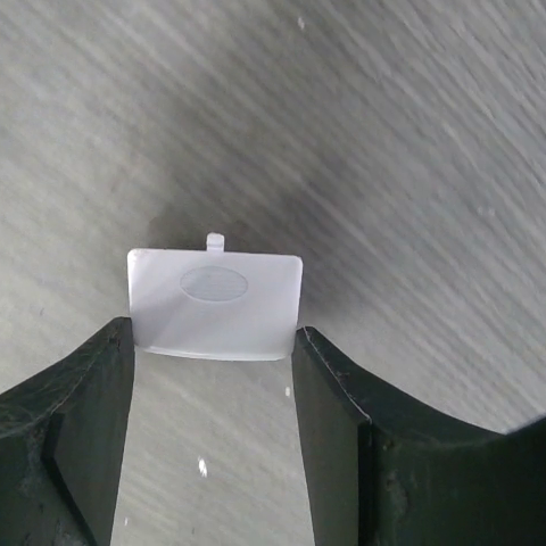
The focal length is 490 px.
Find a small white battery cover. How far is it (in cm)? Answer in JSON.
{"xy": [215, 298], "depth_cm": 14.2}
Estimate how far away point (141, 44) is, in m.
0.123
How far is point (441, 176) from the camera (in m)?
0.135
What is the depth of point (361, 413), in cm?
7.8
